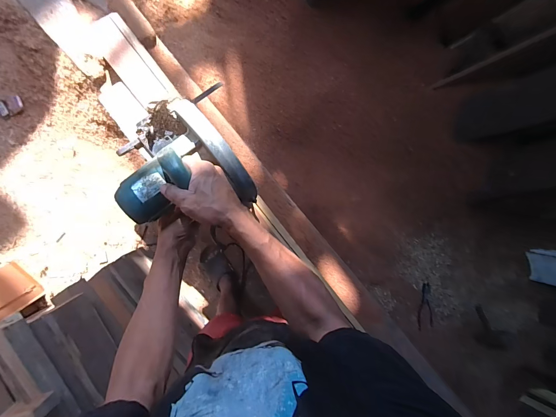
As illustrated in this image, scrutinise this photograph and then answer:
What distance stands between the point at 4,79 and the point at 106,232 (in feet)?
2.490

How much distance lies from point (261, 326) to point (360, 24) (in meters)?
0.941

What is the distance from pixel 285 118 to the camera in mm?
989

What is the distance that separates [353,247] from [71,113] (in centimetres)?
131.2

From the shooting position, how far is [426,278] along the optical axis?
3.727ft

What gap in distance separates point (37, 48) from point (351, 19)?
4.110 ft

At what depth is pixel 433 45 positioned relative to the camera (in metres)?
0.864

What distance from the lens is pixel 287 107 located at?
98.0cm

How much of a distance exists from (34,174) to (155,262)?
3.800ft

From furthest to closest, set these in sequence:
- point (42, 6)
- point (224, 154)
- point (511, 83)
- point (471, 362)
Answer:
point (471, 362)
point (511, 83)
point (42, 6)
point (224, 154)

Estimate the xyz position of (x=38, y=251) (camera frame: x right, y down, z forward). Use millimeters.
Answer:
(-1058, 190, 1254)

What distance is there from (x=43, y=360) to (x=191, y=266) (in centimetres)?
60.6

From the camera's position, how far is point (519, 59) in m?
0.739

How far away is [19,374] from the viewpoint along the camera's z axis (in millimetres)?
752

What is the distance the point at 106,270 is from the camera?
109.7cm

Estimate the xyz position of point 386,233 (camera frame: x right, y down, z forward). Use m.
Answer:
(0.406, 0.095, 1.067)

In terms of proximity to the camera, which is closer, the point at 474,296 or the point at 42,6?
the point at 42,6

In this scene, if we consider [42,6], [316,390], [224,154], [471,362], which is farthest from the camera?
[471,362]

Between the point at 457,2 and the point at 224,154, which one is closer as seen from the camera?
the point at 224,154

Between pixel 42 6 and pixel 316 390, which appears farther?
pixel 42 6

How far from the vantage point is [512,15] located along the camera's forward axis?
2.314ft

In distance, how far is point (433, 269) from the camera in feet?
3.718

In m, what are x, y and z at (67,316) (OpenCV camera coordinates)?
(-0.636, 0.325, 0.857)
